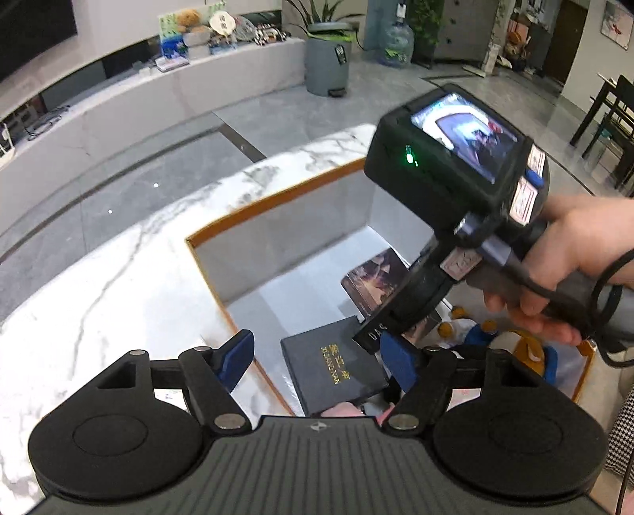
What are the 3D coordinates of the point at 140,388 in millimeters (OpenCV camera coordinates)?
(-49, 33, 65)

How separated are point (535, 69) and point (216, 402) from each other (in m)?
5.003

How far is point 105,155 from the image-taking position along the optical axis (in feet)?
3.535

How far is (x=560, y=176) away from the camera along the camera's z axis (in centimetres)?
128.6

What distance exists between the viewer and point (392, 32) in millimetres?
1616

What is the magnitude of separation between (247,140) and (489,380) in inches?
50.47

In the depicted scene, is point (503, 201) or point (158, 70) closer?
point (503, 201)

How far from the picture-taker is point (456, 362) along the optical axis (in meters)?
0.085

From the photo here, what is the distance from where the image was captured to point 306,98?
4.643 feet

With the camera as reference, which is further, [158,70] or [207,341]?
[158,70]

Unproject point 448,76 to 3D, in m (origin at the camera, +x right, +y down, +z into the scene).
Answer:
(1.077, -1.591, 1.914)

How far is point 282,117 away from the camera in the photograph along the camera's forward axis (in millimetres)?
1274

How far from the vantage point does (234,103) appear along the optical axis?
136.5 centimetres

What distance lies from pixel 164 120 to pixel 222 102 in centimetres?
32.4

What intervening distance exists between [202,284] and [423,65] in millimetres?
2551

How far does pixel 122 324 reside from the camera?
278mm
